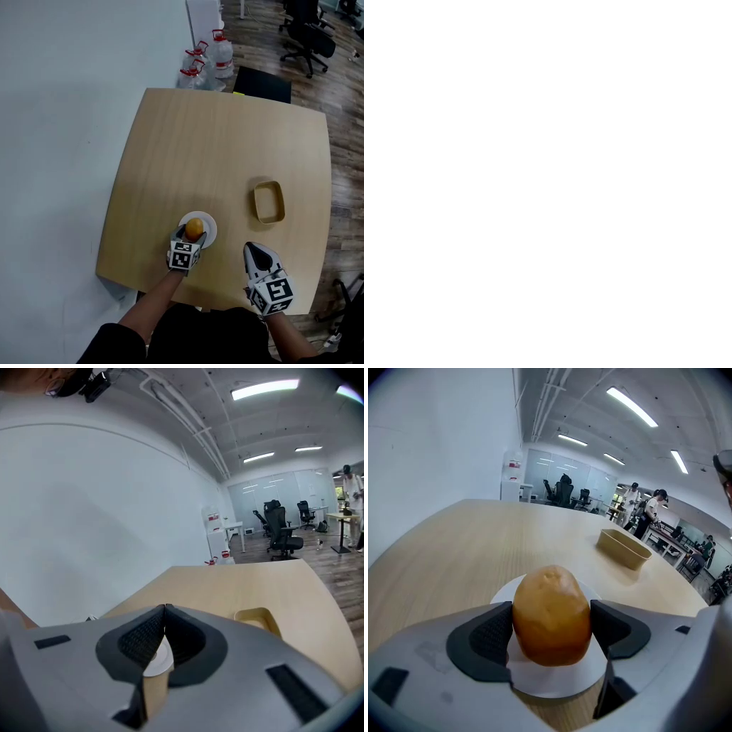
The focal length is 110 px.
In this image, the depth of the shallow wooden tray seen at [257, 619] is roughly 0.27 m.
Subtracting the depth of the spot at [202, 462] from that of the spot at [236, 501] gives 1.46 m.
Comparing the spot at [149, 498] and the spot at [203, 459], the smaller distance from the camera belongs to the spot at [149, 498].
